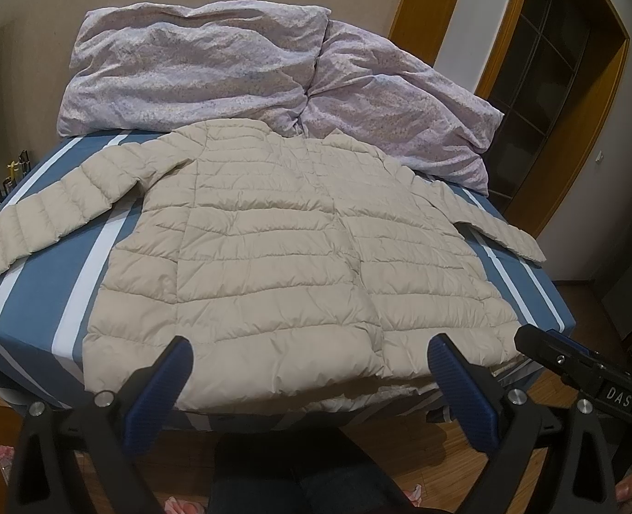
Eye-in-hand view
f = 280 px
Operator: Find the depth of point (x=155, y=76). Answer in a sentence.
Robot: Relative to the camera, point (x=155, y=76) sits at a depth of 467 mm.
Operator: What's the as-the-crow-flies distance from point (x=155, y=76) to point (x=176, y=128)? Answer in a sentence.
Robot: The distance from point (x=155, y=76) to point (x=176, y=128) is 171 mm.
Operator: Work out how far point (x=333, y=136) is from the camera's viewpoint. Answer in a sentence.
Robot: Along the camera's viewing axis, point (x=333, y=136) is 606 mm out.
